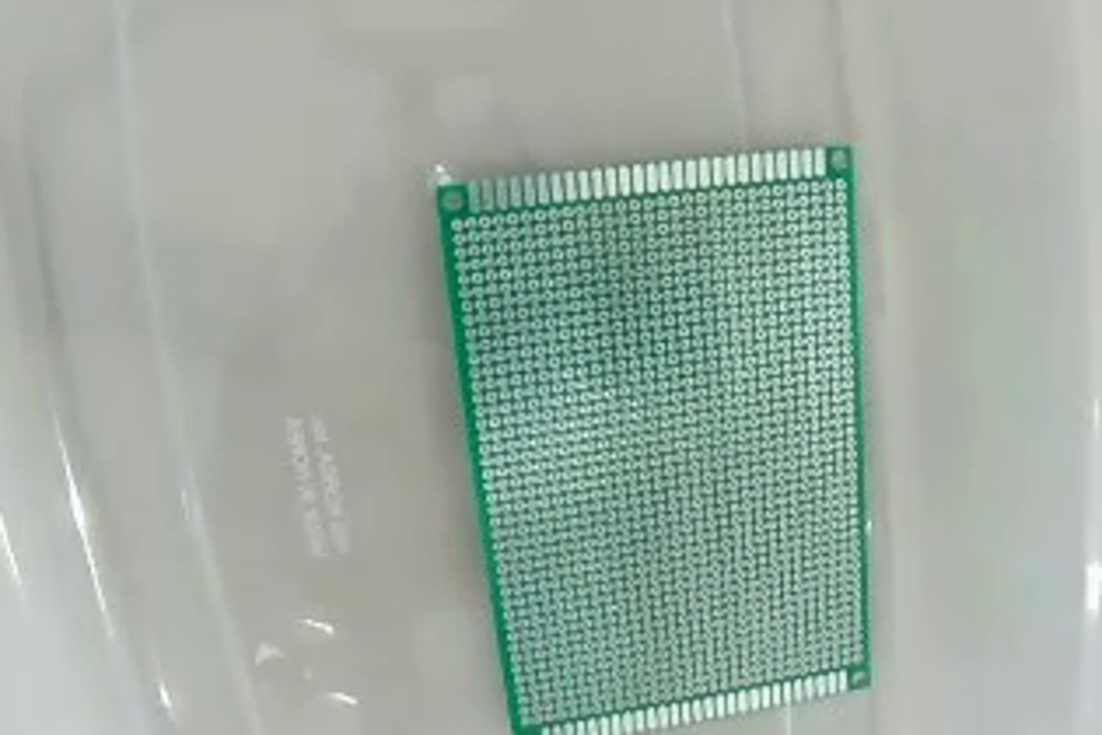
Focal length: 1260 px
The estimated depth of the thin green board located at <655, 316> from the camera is 241 mm.
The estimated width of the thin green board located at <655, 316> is 78 mm.
